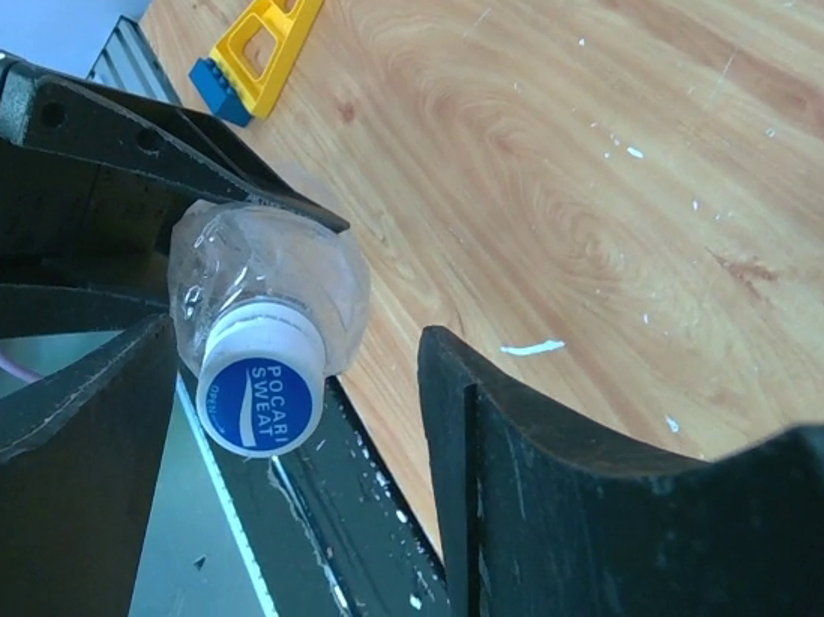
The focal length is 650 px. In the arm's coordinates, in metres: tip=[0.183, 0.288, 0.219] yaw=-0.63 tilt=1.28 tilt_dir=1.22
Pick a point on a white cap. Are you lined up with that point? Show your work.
White cap: pixel (263, 376)
Where the gripper would land if lowered vertically: (610, 387)
Gap right in the image ≈ -0.019 m
Gap up in the image ≈ -0.009 m
Image right, in the arm's axes = (cos(yaw), sin(yaw)) = (cos(-0.63), sin(-0.63)) = (0.808, -0.589)
Image up, in the arm's axes = (-sin(yaw), cos(yaw)) = (0.589, 0.808)
Move = gap right · image right + gap up · image up = -0.019 · (0.808, -0.589) + (-0.009) · (0.589, 0.808) = (-0.021, 0.004) m
Goal = tip + move = (0.183, 0.288) + (-0.021, 0.004) = (0.162, 0.292) m
Length of the move = √((-0.021)² + 0.004²) = 0.021 m
Lined up (within 0.02 m)? 0.021 ≥ 0.02, so no
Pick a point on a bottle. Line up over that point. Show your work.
Bottle: pixel (267, 275)
Where the gripper would land if lowered vertically: (610, 387)
Gap right in the image ≈ -0.033 m
Gap up in the image ≈ 0.024 m
Image right, in the arm's axes = (cos(yaw), sin(yaw)) = (cos(-0.63), sin(-0.63)) = (0.808, -0.589)
Image up, in the arm's axes = (-sin(yaw), cos(yaw)) = (0.589, 0.808)
Move = gap right · image right + gap up · image up = -0.033 · (0.808, -0.589) + 0.024 · (0.589, 0.808) = (-0.013, 0.039) m
Goal = tip + move = (0.183, 0.288) + (-0.013, 0.039) = (0.170, 0.327) m
Length of the move = √((-0.013)² + 0.039²) = 0.041 m
Already lined up (within 0.02 m)? 0.041 ≥ 0.02, so no
